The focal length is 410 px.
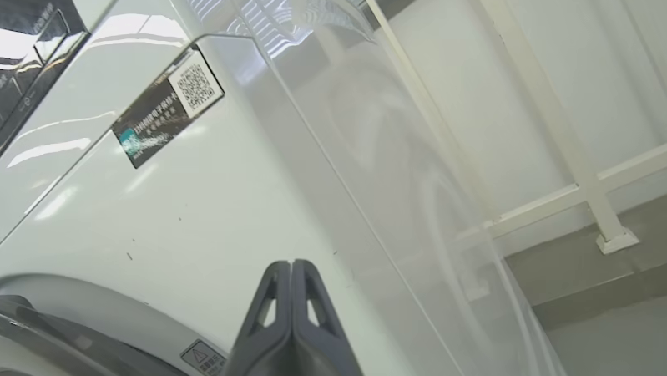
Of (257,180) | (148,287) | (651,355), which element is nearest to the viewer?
(257,180)

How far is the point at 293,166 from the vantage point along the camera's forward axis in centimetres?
17.7

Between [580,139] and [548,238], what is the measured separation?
0.236m

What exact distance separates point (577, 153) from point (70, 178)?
924 millimetres

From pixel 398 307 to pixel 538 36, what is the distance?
85.2 centimetres

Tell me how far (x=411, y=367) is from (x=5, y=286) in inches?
10.84

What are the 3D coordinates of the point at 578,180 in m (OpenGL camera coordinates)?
(0.498, 0.013, -0.901)

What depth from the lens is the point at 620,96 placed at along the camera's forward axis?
34.00 inches

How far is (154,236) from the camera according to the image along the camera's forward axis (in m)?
0.200

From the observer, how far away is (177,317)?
209 mm

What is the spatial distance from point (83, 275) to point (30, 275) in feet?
0.179

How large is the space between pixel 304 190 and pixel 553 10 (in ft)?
2.875

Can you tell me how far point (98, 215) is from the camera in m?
0.210

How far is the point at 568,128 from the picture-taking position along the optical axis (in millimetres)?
867

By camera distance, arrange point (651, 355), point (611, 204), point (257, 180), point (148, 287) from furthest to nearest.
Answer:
1. point (611, 204)
2. point (651, 355)
3. point (148, 287)
4. point (257, 180)

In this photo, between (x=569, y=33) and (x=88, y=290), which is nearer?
(x=88, y=290)

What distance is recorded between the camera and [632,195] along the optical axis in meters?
0.918

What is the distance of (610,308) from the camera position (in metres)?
0.840

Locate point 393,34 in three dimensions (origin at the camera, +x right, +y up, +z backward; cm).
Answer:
(12.9, 33.6, -93.3)

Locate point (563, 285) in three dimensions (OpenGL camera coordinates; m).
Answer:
(0.467, -0.200, -0.886)

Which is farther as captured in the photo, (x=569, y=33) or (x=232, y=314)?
(x=569, y=33)

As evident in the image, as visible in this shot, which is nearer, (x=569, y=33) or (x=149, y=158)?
(x=149, y=158)

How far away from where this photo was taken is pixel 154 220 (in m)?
0.197
